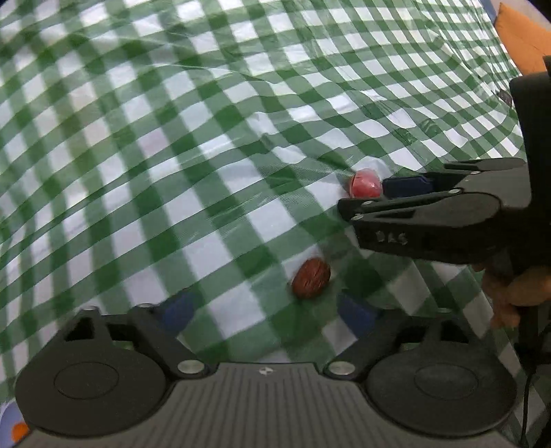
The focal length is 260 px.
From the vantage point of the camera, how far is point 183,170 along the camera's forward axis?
0.25 m

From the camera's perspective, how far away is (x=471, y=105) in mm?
297

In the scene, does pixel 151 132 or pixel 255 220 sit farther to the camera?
pixel 151 132

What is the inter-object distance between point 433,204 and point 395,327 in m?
0.07

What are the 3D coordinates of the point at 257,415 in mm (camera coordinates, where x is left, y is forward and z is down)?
(2, 44, 39)

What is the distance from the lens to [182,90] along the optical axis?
273 mm

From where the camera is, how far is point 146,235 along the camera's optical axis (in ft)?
0.69

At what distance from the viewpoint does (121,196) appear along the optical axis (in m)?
0.24

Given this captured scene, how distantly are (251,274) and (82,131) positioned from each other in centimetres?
27.7

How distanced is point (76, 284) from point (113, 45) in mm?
285

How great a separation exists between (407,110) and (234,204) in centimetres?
26.9

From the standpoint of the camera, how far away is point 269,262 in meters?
0.19

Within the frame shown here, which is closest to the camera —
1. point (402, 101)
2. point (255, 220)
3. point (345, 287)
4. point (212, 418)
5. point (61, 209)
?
point (212, 418)

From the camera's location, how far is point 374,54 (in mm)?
325

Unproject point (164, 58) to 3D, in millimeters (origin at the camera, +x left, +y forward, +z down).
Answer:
(133, 256, -222)

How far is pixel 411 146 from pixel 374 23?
0.28m

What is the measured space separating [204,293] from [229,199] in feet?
0.28

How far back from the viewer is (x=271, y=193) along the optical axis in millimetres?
223

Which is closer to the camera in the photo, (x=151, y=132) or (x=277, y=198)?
(x=277, y=198)

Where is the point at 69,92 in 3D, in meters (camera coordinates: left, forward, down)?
(0.255, 0.218, -0.177)

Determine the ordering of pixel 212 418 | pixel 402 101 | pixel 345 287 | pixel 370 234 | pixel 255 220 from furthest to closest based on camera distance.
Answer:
1. pixel 402 101
2. pixel 255 220
3. pixel 345 287
4. pixel 370 234
5. pixel 212 418

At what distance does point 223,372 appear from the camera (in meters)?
0.06

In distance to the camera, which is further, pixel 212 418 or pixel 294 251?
pixel 294 251
